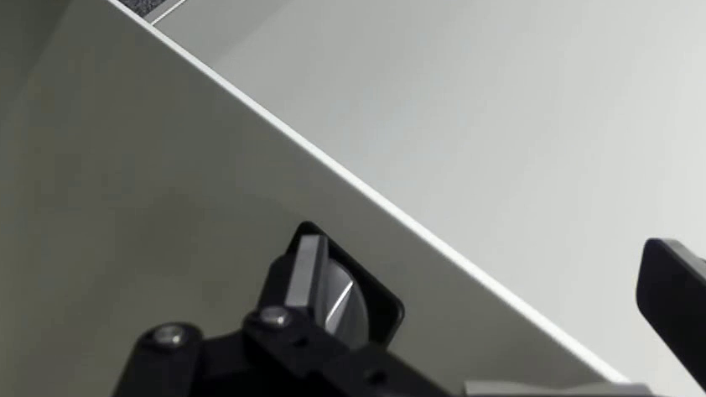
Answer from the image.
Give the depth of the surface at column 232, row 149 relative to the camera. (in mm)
382 mm
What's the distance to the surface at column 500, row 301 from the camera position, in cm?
24 cm
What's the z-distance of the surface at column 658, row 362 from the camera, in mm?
505 mm
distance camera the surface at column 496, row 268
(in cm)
60 cm
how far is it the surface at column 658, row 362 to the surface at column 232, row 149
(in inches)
16 in
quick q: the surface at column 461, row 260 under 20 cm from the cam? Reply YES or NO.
NO
